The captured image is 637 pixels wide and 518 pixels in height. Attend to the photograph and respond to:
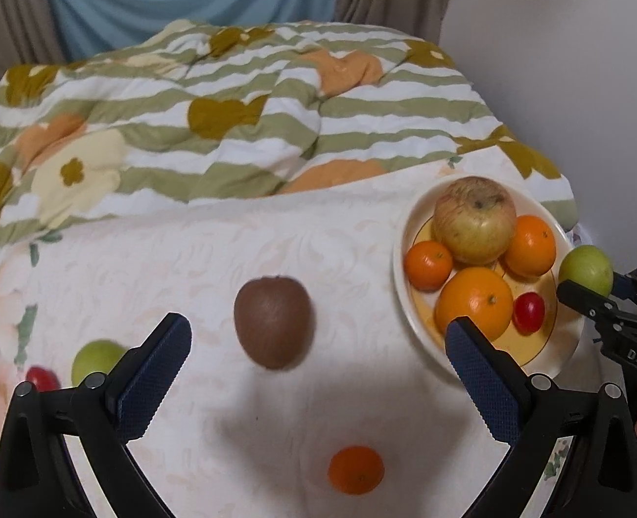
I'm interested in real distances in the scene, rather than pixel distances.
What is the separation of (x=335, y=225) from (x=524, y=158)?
0.43 metres

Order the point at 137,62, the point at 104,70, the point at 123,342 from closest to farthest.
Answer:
the point at 123,342 → the point at 104,70 → the point at 137,62

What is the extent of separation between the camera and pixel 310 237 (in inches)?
10.01

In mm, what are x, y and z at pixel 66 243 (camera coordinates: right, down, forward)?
(-266, -8, 237)

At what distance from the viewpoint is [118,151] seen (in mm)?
508

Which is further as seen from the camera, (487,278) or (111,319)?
(111,319)

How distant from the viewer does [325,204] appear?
27.4cm

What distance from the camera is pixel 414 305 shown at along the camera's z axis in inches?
8.18

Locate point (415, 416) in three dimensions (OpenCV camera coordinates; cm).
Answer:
(6.9, 11.6, 19.0)

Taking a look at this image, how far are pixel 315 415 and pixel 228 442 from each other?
6.4cm

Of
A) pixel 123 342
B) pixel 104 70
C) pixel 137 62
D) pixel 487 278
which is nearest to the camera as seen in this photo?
pixel 487 278

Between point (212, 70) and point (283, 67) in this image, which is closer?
point (283, 67)

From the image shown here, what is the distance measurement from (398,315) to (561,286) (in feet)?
0.43

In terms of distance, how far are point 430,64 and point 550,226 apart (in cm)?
75.7

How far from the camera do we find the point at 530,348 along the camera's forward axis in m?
0.20

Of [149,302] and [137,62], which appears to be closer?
[149,302]

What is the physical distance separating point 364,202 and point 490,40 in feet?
3.10

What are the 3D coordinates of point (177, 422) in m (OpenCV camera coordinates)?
(-0.101, 0.122, 0.180)

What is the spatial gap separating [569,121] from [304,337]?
0.84 m

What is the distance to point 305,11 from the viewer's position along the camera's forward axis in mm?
1013

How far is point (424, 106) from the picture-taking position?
0.63 metres

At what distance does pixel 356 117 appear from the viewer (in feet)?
2.04

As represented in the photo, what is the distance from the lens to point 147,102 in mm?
576
